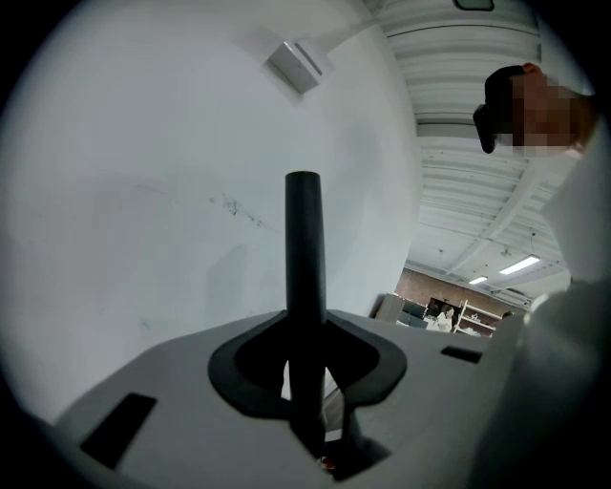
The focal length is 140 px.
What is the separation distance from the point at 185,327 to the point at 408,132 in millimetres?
1381

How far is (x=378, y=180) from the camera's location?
1.514ft

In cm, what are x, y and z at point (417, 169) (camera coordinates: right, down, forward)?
(115.5, -76.9, 117.1)

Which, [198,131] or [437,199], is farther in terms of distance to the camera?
[437,199]

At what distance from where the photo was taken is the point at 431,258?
4.045 m

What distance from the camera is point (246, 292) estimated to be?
0.696ft

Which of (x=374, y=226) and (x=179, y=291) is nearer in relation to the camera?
(x=179, y=291)

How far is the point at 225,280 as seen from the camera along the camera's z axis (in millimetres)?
184

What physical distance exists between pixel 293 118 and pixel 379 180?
40.3 centimetres

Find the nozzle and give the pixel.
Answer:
[304,267]

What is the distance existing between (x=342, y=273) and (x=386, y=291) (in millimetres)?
974

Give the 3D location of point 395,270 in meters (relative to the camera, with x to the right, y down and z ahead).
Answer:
(0.849, 0.256, 1.223)

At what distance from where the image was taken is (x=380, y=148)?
16.89 inches

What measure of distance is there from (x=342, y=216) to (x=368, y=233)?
0.209m

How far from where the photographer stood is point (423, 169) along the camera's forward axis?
1526mm

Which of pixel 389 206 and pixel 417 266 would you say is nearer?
pixel 389 206

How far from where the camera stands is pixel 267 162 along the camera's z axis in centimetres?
18.6

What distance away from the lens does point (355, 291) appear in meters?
0.554
